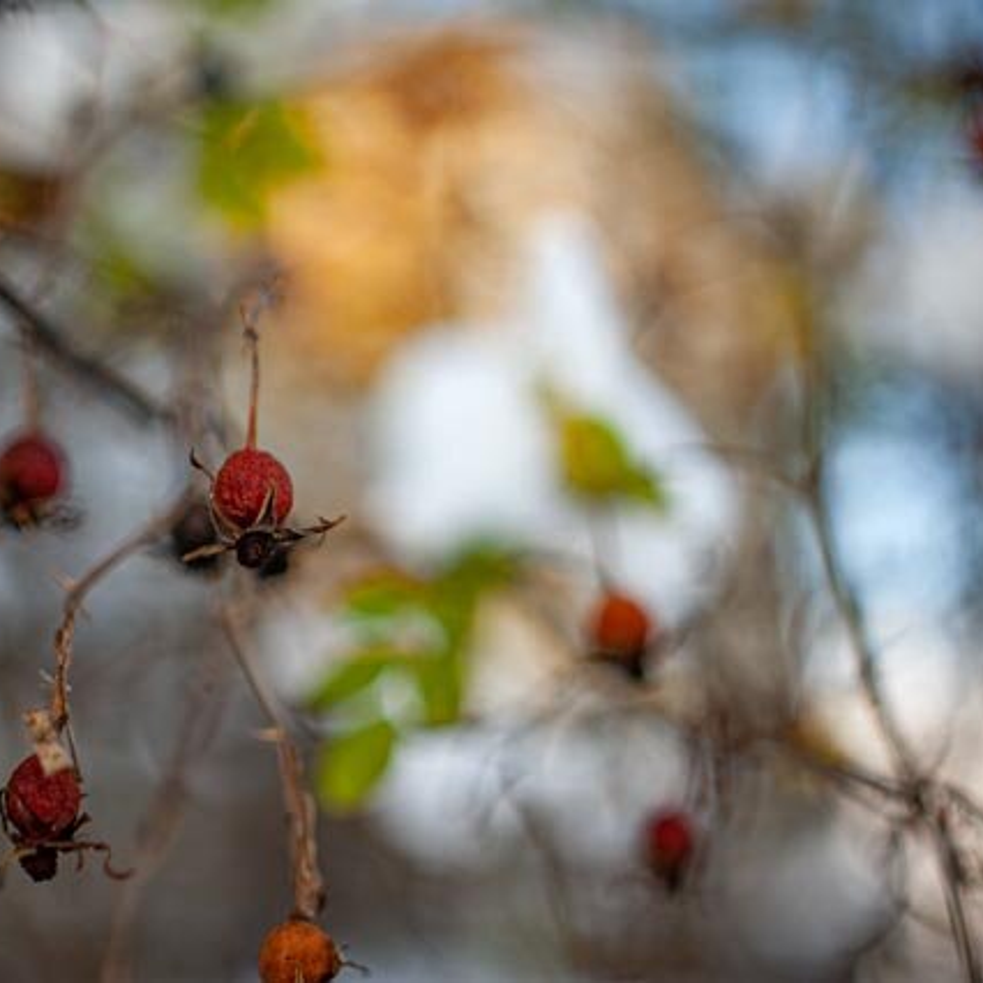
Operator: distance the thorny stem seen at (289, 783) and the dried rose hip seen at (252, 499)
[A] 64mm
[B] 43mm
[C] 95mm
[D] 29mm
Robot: [B]
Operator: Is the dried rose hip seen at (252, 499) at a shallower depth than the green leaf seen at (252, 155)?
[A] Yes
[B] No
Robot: [A]
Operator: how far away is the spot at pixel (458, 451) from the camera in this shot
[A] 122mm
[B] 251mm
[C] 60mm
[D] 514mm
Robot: [D]
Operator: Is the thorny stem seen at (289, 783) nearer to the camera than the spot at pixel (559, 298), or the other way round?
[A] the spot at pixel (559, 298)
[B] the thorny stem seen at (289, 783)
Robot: [B]
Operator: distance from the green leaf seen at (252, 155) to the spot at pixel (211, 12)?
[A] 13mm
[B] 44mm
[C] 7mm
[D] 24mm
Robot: [B]
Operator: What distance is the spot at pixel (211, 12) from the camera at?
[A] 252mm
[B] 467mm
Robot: [B]
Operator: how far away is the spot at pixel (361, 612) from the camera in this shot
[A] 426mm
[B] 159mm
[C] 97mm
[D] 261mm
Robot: [A]
